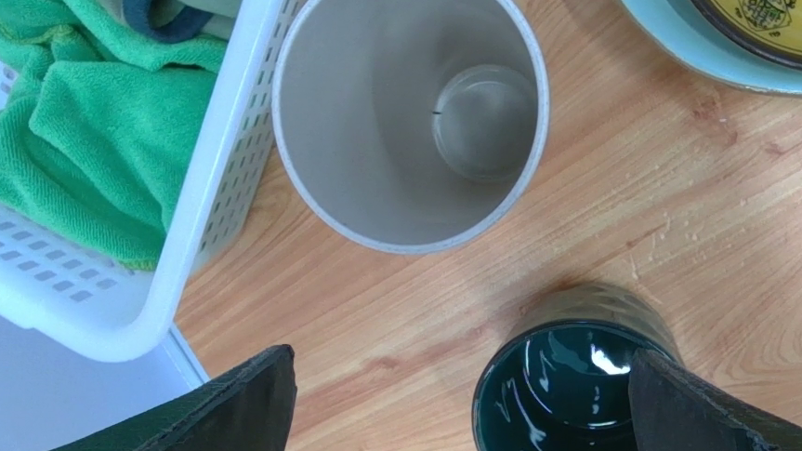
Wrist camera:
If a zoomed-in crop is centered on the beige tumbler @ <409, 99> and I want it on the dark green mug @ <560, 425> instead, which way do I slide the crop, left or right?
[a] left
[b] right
b
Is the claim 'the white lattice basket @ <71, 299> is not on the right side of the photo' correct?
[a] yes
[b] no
a
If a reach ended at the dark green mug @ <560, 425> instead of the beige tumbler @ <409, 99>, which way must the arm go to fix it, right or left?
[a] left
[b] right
a
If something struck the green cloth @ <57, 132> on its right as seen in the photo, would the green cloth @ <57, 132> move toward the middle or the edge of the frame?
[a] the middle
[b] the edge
b
